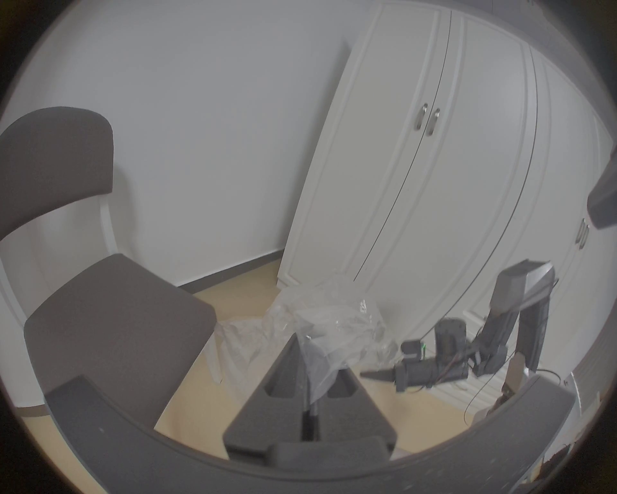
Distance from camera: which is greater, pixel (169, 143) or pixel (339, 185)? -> Pixel (339, 185).
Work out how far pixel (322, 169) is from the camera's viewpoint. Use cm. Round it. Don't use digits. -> Sixty-seven centimetres.
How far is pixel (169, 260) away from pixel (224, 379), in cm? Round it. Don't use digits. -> Fifty-three centimetres.
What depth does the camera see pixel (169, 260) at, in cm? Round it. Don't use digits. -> Fifty-eight centimetres.
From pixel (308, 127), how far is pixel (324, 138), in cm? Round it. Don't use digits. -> Twenty-seven centimetres.
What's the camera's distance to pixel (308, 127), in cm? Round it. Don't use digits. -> Eighty centimetres.
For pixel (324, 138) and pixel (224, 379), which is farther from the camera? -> Pixel (324, 138).
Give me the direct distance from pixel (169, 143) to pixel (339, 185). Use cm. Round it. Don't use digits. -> Sixty-three centimetres.
